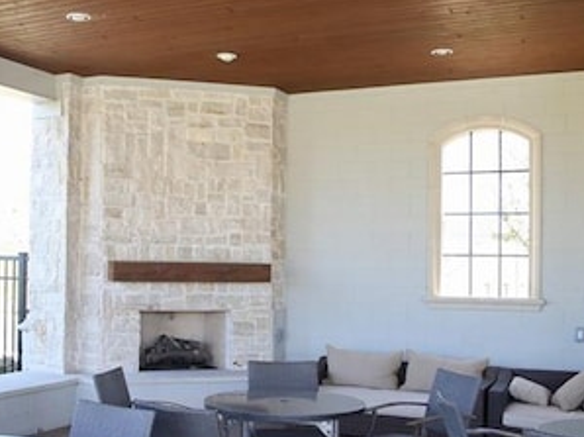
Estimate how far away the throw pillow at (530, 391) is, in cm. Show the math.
Edge pixels: (508, 385), (550, 397)
Actual size ≈ 35.2 cm
Apparent size = √((550 - 508)² + (397 - 385)²) = 44 px
Focal length ≈ 830 px
Distance from the camera = focal length · actual size / apparent size = 830 · 35.2 / 44 = 664.0 cm
